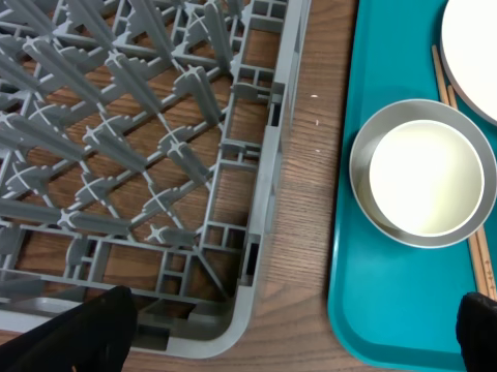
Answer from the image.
If x were measured leftward from the right edge, which of the bowl @ 425,181 and the image centre would have the higher x, the object or the centre?

The centre

From which side should air be blown at the grey dish rack @ 22,30 to move it away from the photo's middle, left or right?

Right

